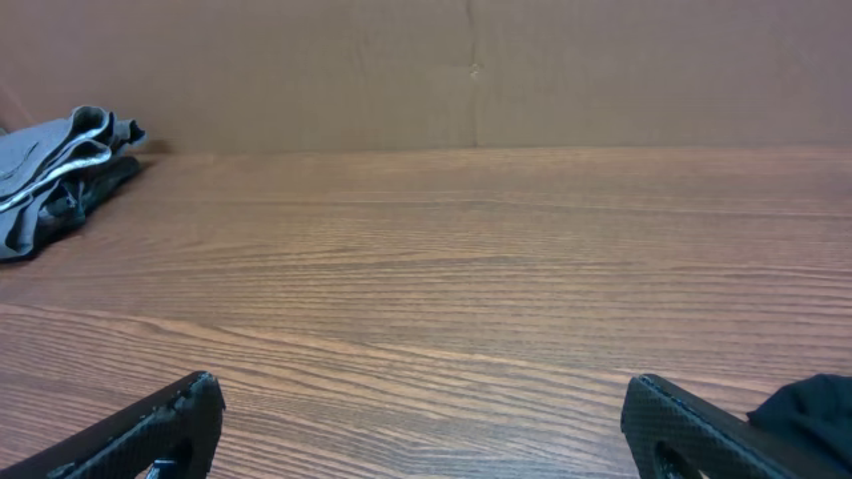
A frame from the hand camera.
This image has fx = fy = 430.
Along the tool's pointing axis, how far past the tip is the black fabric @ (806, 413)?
0.103m
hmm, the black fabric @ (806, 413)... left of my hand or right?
Right
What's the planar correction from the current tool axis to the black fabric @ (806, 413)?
0.210m right, 0.114m down
